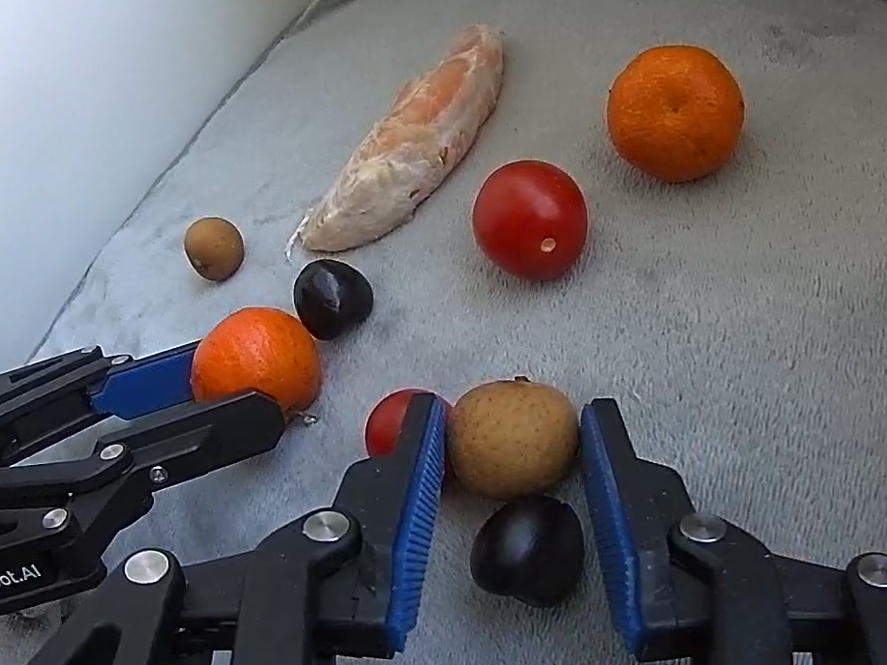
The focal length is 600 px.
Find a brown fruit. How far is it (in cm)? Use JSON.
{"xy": [510, 431], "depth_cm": 11.5}
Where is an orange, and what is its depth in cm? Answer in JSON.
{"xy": [676, 108], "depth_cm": 14.0}
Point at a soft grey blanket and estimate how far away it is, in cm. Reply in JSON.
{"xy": [805, 327], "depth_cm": 12.2}
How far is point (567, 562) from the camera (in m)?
0.106
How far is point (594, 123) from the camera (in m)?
0.185
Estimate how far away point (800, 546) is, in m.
0.097
